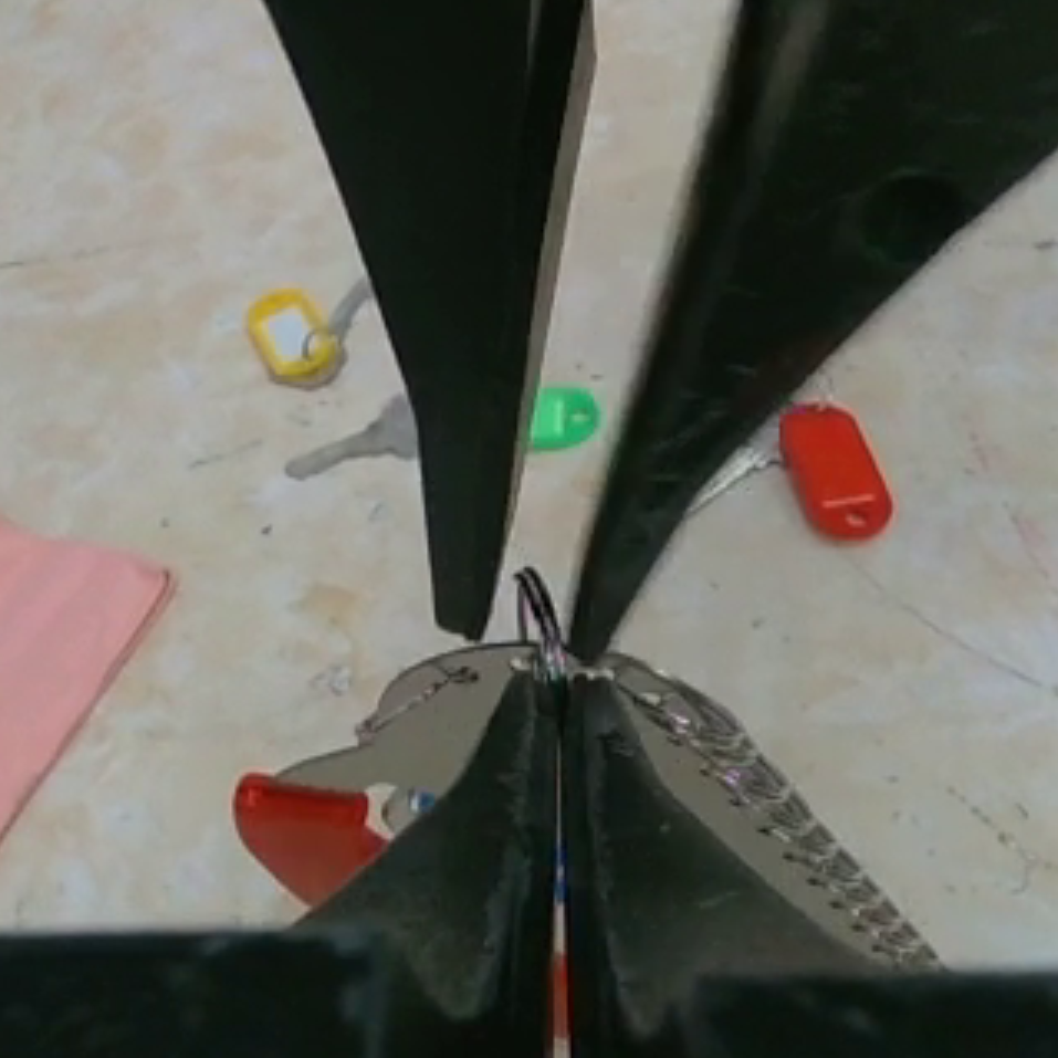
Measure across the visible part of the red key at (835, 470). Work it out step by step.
Physical size ≈ 2.2 cm
Edge pixels: (796, 490), (871, 453)
Size in pixels = √((871 - 796)² + (490 - 453)²) = 84 px
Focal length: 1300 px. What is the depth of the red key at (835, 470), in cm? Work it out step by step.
Distance from the camera = focal length × physical size / size in pixels = 1300 × 2.2 / 84 = 34.0 cm
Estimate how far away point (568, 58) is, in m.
0.099
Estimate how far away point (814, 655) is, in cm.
31.9
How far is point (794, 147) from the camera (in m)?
0.087
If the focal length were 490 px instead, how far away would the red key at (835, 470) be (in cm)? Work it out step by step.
Distance from the camera = focal length × physical size / size in pixels = 490 × 2.2 / 84 = 12.8 cm
